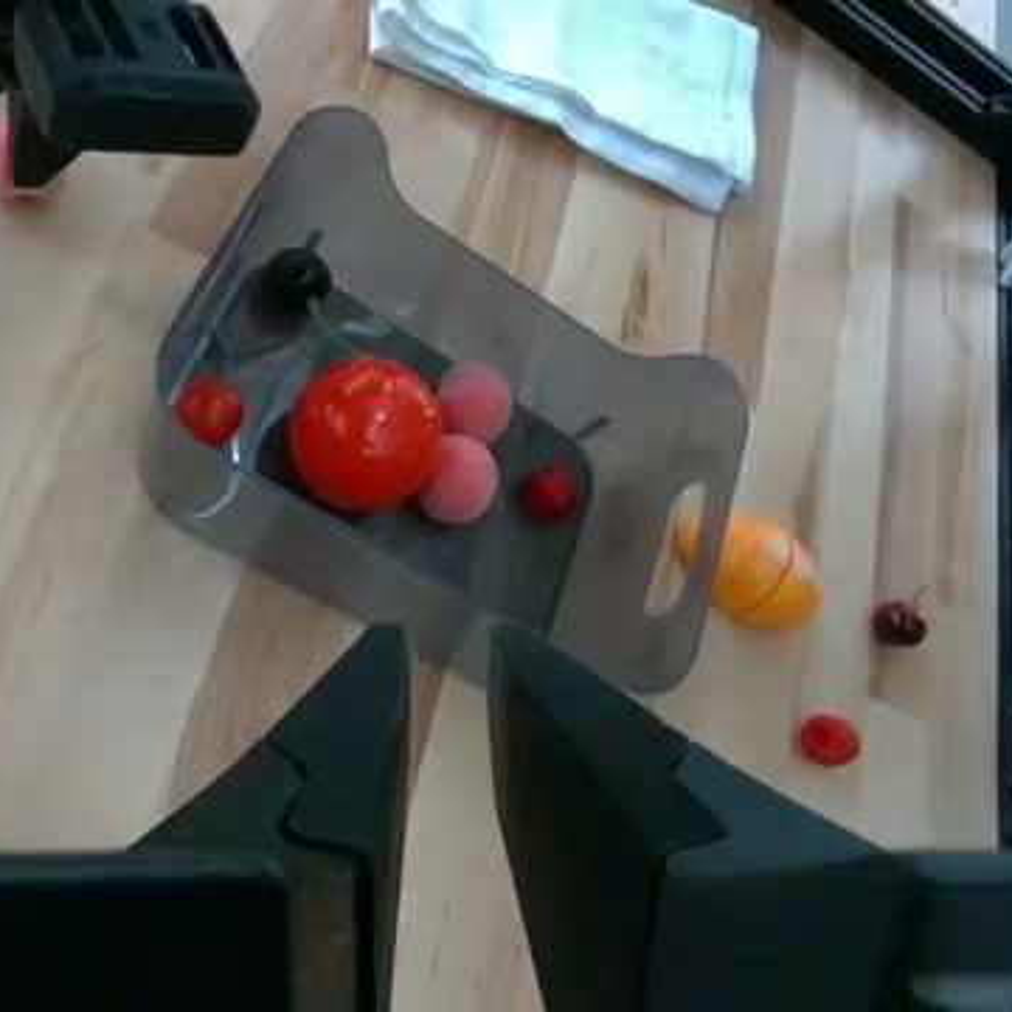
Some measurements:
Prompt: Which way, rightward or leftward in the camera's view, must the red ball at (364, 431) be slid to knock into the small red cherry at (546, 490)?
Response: Rightward.

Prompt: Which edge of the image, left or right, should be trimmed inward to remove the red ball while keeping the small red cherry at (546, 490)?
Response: Left.

